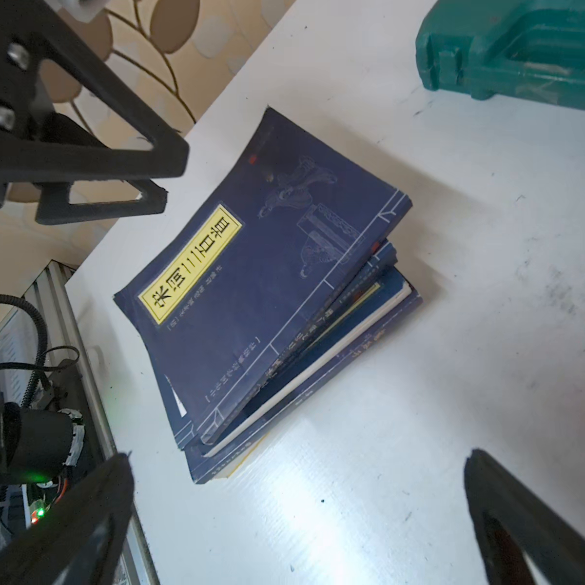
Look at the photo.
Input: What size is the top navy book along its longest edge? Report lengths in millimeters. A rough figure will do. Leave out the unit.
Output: 185
